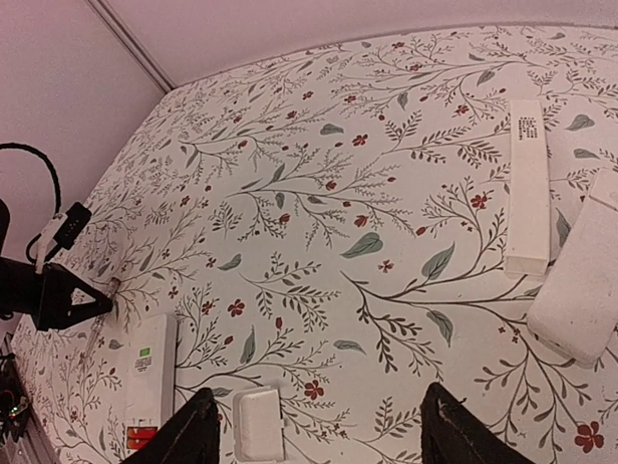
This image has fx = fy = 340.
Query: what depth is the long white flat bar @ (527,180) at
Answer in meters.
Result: 0.200
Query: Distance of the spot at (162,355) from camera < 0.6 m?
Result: Yes
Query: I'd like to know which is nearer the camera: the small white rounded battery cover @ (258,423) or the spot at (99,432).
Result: small white rounded battery cover @ (258,423)
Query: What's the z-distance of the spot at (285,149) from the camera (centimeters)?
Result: 38.3
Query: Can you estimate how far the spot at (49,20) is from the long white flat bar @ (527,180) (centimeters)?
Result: 91.7
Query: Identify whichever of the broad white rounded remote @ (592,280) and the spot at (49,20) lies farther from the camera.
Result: spot at (49,20)
